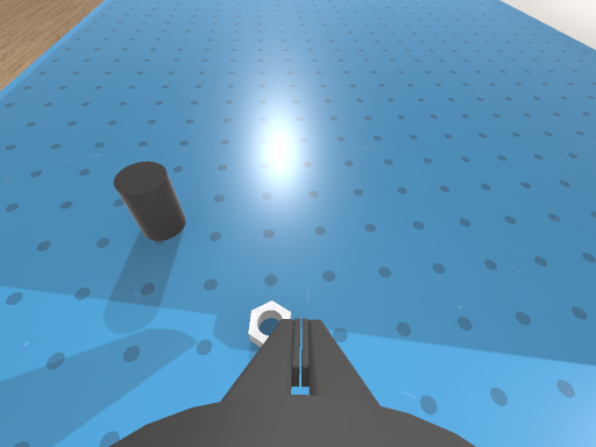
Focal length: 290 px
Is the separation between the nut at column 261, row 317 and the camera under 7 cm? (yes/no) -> no
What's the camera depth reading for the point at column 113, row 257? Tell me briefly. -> It's about 16.8 cm away.
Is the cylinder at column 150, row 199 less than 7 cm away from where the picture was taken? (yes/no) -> no
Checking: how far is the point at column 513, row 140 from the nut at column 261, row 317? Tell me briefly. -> About 27.5 cm.
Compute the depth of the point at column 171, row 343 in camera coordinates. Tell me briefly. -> Estimated at 13.9 cm.
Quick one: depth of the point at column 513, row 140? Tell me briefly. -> About 26.2 cm.
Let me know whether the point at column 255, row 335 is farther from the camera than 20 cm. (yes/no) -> no
